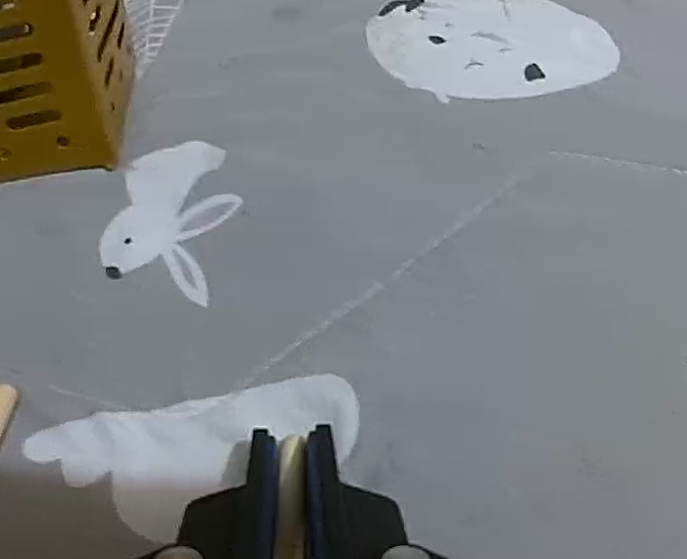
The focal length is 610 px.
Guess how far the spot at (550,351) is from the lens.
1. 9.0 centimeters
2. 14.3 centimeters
2.
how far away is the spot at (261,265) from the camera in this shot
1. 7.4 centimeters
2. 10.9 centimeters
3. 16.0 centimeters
3.
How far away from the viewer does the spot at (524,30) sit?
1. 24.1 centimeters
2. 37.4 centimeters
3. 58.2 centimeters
1.
